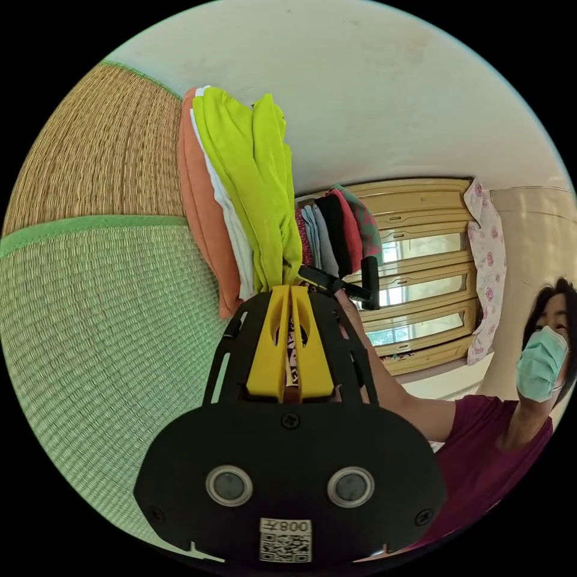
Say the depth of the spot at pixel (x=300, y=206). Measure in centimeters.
88.7cm
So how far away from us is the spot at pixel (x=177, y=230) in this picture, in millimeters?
193mm
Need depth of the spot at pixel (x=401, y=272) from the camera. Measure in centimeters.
125.4cm
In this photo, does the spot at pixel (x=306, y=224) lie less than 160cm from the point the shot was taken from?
yes
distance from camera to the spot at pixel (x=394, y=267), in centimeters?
126.1cm
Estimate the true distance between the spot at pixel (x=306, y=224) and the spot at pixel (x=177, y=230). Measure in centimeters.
72.4cm
